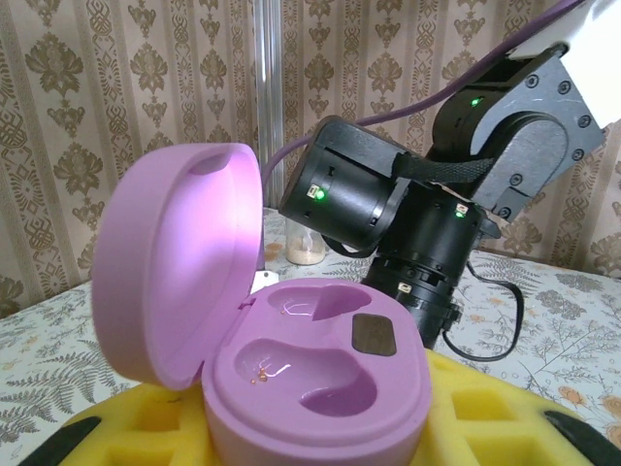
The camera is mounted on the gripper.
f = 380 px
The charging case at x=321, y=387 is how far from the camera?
67mm.
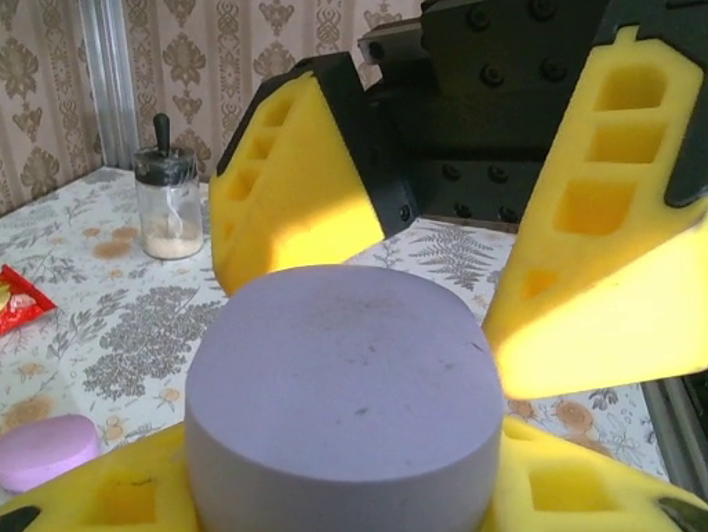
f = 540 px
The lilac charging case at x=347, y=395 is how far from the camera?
59mm.
